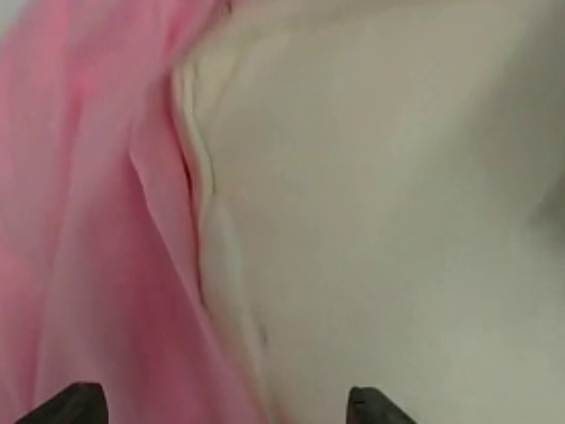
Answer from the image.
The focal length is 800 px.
[request] By how much does the camera's distance to point (437, 82) exceed its distance to point (66, 398), in inches?
[reply] roughly 2.7 in
[request] Checking: how far is point (455, 39) from my camera right now, in inches?
[reply] roughly 7.9 in
[request] How far does point (357, 119) lie from the point of view of this shot, in inches?
[reply] roughly 7.8 in
[request] What is the depth value of point (486, 48), in inches?
[reply] roughly 7.8 in
[request] How far away from the viewer does point (379, 365) sit, in inches?
[reply] roughly 7.7 in
[request] How far does the camera sit from point (400, 101), in inches?
[reply] roughly 7.8 in
